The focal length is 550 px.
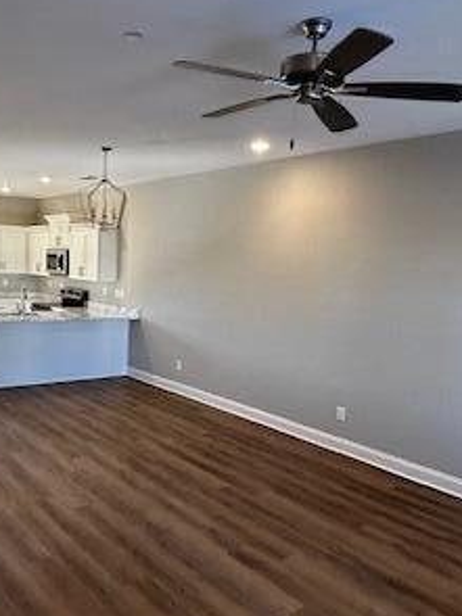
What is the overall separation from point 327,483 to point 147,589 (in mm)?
2023

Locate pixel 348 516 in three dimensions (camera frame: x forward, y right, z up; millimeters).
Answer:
(3717, 784, -1450)

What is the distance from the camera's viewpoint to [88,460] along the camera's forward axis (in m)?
4.33

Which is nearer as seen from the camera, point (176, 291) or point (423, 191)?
point (423, 191)

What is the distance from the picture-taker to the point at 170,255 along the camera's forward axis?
697cm

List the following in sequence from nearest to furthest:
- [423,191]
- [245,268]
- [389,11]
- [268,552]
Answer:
[389,11], [268,552], [423,191], [245,268]

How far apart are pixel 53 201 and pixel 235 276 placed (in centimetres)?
492

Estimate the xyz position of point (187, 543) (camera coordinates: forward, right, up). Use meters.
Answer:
(3.13, -0.27, -1.43)

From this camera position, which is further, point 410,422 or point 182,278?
point 182,278

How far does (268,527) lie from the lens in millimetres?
3455

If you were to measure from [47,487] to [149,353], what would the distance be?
12.1 ft

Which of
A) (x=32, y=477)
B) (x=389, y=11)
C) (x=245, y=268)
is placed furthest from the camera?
(x=245, y=268)

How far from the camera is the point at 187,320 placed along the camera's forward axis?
672 centimetres

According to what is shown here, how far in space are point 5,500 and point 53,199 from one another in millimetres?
7039

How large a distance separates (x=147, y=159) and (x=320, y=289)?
2239mm

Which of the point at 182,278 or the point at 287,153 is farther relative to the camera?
the point at 182,278

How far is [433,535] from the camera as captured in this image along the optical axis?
356 centimetres

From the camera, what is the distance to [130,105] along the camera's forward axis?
378cm

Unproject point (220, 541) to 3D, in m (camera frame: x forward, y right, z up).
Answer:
(3.19, -0.07, -1.43)

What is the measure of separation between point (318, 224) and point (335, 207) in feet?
0.73

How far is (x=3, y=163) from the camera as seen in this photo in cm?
619

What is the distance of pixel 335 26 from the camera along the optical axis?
8.37 feet

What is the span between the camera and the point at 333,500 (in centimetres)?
397
